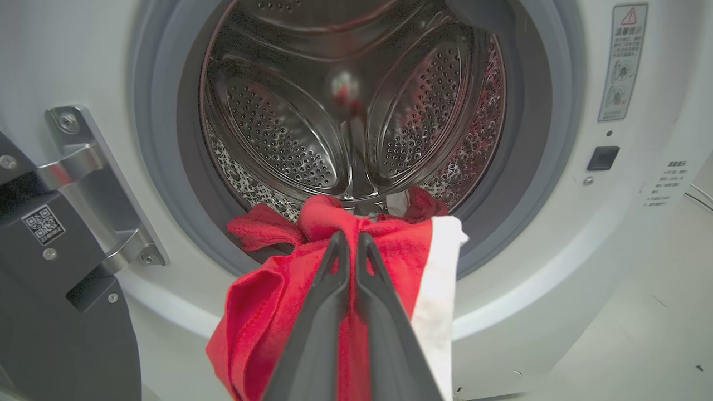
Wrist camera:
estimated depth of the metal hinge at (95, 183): 6.5 in
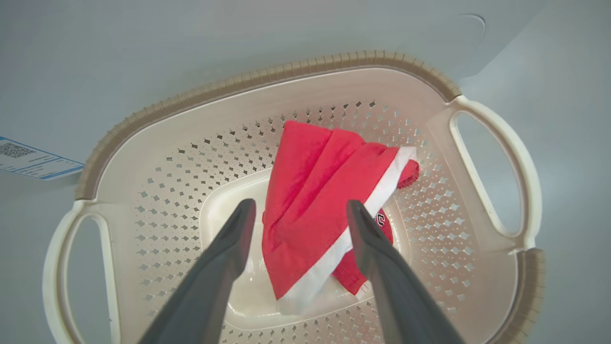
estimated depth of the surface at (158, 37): 5.1 in
